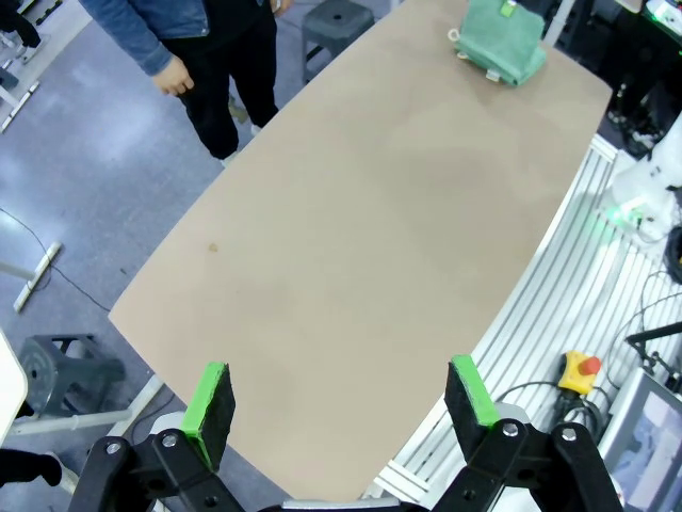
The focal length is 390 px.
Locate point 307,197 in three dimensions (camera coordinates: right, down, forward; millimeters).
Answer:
(-64, -126, 736)

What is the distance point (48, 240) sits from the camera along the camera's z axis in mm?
1757

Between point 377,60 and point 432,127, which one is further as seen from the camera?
point 377,60

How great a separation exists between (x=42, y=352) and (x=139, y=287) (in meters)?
0.95

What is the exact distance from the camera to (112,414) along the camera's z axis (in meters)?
1.33

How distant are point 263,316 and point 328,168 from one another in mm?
313

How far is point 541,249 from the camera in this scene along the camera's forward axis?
818 mm

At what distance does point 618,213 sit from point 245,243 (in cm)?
90.4

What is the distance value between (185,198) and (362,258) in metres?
1.34

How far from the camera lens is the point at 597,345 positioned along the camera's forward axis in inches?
29.46

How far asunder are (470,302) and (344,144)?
0.40m

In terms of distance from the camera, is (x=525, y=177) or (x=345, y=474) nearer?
(x=345, y=474)

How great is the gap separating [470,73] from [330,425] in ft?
2.65

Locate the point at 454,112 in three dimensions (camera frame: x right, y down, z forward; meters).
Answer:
(0.246, -0.324, 0.768)

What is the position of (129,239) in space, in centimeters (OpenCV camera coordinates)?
(-104.2, -11.7, 171.7)

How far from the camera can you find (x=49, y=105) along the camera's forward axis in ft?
6.75

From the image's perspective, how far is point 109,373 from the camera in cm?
145.8

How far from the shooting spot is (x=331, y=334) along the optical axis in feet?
2.18

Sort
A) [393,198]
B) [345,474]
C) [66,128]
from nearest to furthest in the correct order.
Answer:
[345,474]
[393,198]
[66,128]

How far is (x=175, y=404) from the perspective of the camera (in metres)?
1.51

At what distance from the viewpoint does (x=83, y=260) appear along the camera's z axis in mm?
1707

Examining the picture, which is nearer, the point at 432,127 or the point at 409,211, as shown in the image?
the point at 409,211

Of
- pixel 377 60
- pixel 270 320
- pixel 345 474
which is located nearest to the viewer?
pixel 345 474
